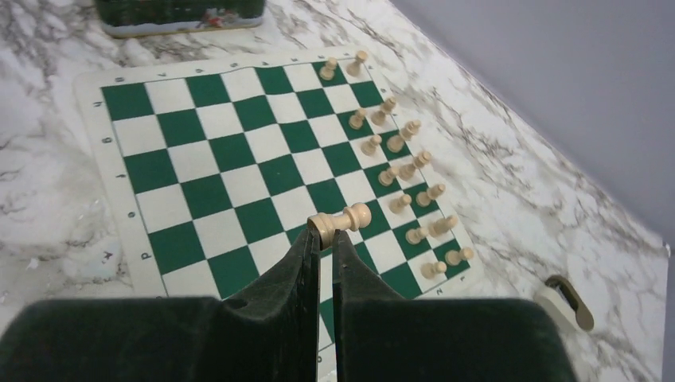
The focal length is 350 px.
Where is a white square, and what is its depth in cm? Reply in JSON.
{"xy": [165, 211], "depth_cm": 29.8}
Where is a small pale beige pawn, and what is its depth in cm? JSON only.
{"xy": [326, 73], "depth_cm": 41.5}
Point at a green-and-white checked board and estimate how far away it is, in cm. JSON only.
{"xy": [226, 142], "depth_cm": 34.2}
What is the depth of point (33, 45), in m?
0.31
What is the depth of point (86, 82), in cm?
31.4
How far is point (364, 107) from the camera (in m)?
0.42
